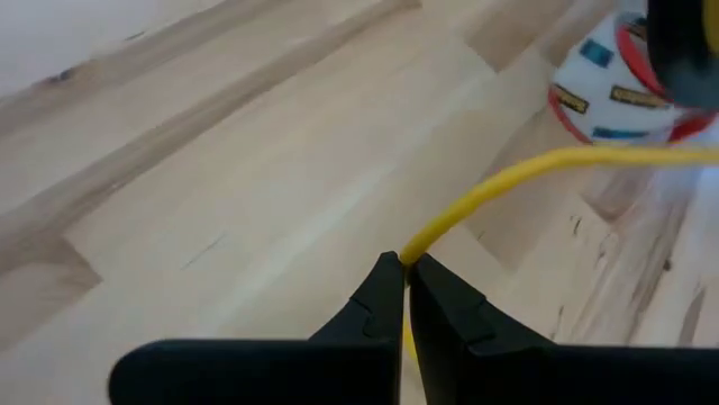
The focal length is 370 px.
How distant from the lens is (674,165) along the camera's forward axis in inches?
10.92

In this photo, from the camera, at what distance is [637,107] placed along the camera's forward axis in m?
0.217

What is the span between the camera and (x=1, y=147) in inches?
5.69

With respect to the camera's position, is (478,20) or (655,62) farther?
(478,20)

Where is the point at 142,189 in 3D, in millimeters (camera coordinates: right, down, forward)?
(-95, -7, 156)

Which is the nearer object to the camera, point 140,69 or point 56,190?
point 56,190

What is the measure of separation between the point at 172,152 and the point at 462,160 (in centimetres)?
15.4

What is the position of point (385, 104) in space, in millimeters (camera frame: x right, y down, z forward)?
(13, -59, 212)

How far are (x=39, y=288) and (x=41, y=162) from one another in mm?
52

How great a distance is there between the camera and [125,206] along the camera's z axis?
15.1 centimetres

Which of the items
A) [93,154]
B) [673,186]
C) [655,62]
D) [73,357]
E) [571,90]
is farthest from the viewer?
[673,186]

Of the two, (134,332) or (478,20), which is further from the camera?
(478,20)

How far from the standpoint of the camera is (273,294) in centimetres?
15.8

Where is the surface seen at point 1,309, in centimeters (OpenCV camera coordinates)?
(-12.8, 3.7, 12.8)

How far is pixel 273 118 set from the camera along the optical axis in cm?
18.6

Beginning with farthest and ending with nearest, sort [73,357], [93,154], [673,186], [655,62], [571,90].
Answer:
1. [673,186]
2. [571,90]
3. [655,62]
4. [93,154]
5. [73,357]

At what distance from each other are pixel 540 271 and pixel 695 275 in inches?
5.13

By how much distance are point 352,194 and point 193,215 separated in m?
0.074

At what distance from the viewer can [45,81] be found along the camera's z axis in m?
0.158

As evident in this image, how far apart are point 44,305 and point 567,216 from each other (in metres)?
0.264

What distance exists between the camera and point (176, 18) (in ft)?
0.618

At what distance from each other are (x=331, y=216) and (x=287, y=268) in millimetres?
33

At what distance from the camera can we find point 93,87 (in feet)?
0.536
